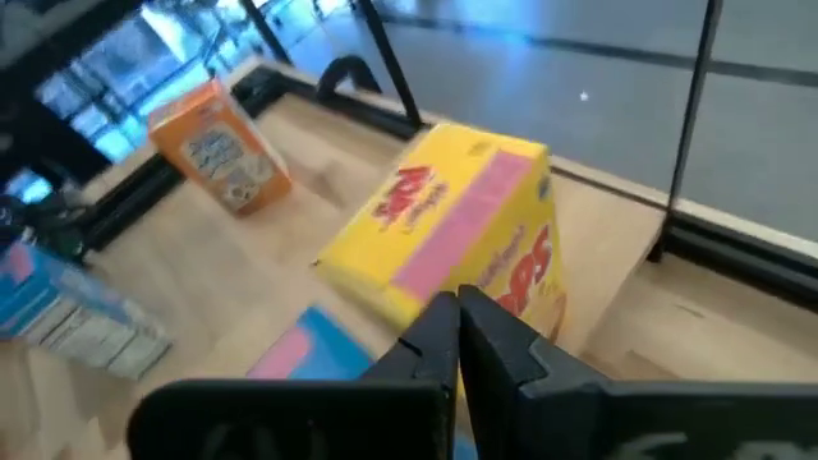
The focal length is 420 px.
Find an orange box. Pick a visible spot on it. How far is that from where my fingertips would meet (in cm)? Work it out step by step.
Where the fingertips would meet: pixel (456, 301), depth ≈ 10.9 cm
Orange box: pixel (206, 136), depth ≈ 37.4 cm
Ahead = object depth − fingertip depth = 37.4 − 10.9 = 26.5 cm
Right of the fingertips ≈ -20.0 cm
Down from the fingertips ≈ -10.4 cm
Straight-line distance = √(ahead² + right² + down²) = √(26.5² + (-20.0)² + (-10.4)²) = 34.8 cm
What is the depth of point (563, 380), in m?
0.06
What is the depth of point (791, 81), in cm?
136.0
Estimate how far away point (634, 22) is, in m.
1.91
